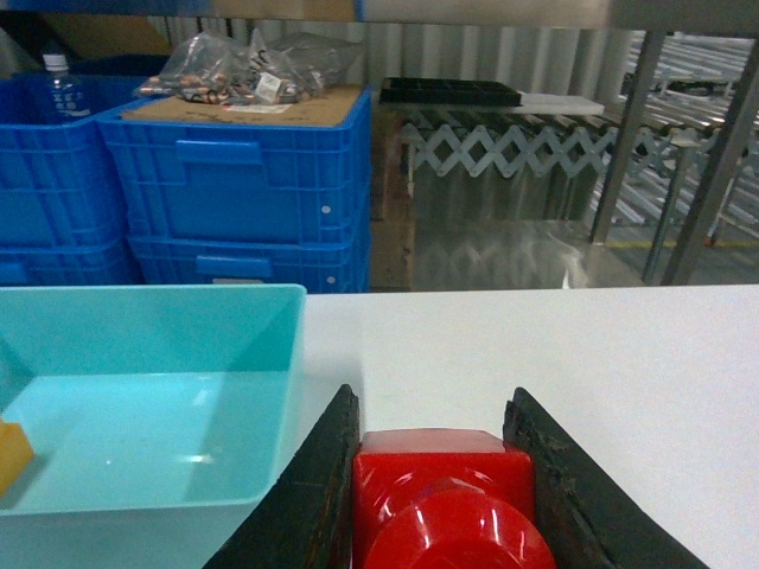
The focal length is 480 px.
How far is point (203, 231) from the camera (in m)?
0.664
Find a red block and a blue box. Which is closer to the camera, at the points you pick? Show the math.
Red block: pixel (444, 497), depth ≈ 6.8 cm
Blue box: pixel (206, 183), depth ≈ 62.6 cm
Compare the depths: 6.8 < 62.6
Answer: red block
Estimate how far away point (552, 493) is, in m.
0.074
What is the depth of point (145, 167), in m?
0.619
